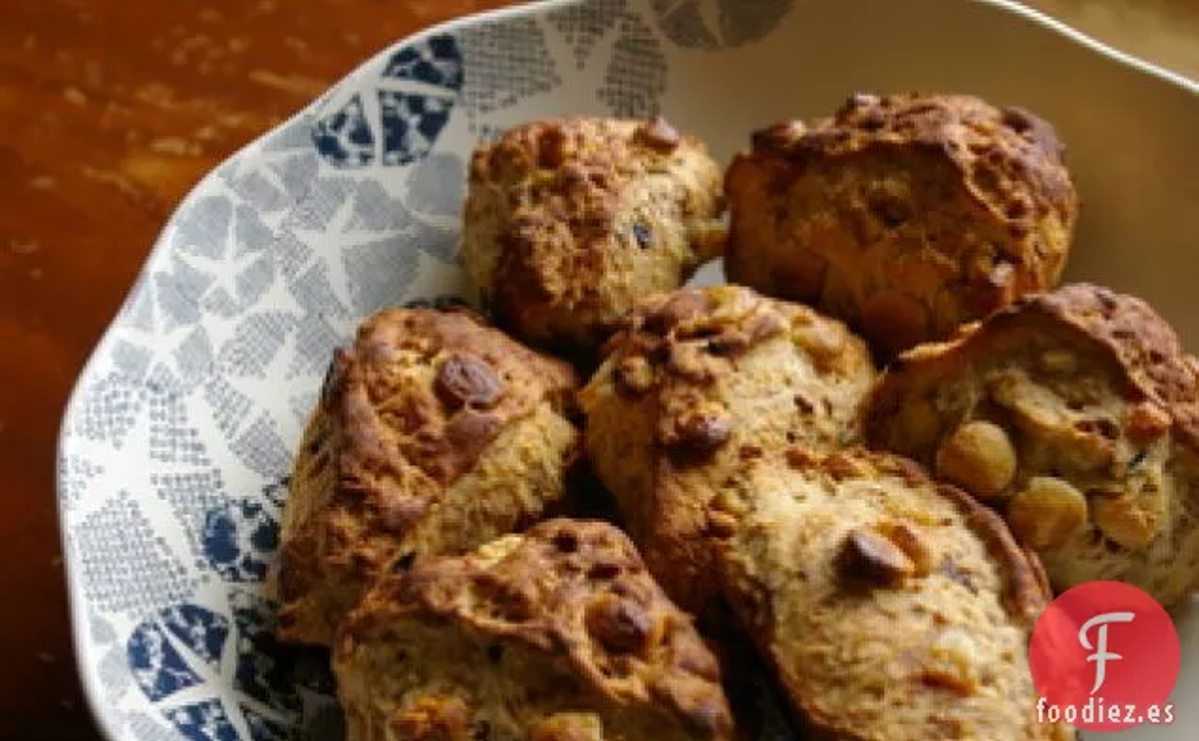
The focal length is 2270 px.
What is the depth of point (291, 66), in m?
0.59
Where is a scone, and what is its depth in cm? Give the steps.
Location: (903, 212)
Edge pixels: (730, 227), (1077, 204)
Apparent size = sqrt((1077 - 730)**2 + (227 - 204)**2) = 348 px
Actual size ~ 7.0 cm
Distance = focal length * actual size / apparent size = 2270 * 7.0 / 348 = 45.7 cm
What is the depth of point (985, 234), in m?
0.45
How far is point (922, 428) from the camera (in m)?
0.43
